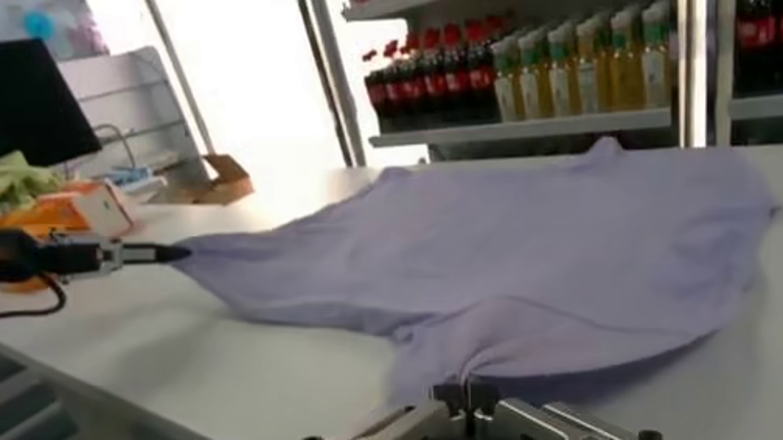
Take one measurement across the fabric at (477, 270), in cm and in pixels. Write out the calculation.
True size ~ 49.5 cm
Edges: (232, 306), (765, 230)
Size in pixels = sqrt((765 - 232)**2 + (306 - 230)**2) = 538 px
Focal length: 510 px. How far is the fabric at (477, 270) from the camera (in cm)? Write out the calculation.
Distance = focal length * true size / size in pixels = 510 * 49.5 / 538 = 46.9 cm
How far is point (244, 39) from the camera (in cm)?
255.2
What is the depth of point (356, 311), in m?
0.447
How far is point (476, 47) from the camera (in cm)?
129.8
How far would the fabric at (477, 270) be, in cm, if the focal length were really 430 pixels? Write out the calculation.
Distance = focal length * true size / size in pixels = 430 * 49.5 / 538 = 39.6 cm
